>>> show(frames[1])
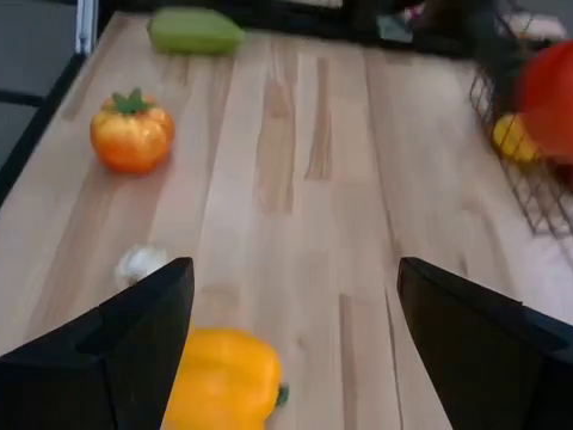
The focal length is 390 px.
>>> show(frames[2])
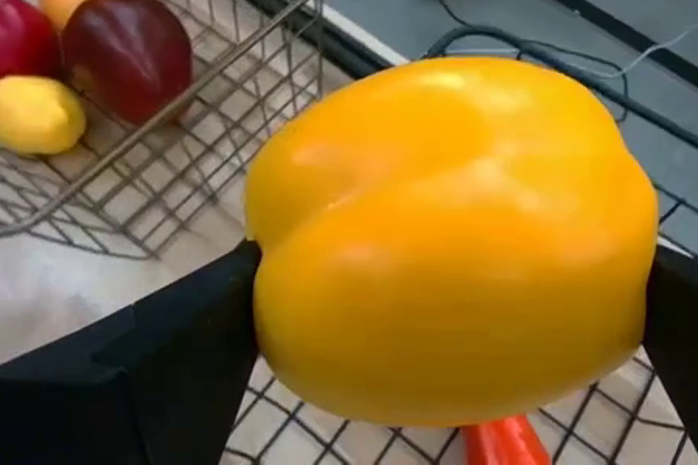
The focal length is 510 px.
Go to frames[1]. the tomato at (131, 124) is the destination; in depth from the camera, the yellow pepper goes farther
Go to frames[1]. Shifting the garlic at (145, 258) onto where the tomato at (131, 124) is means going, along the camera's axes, 3.2 centimetres to the left, 11.6 centimetres up and 6.0 centimetres forward.
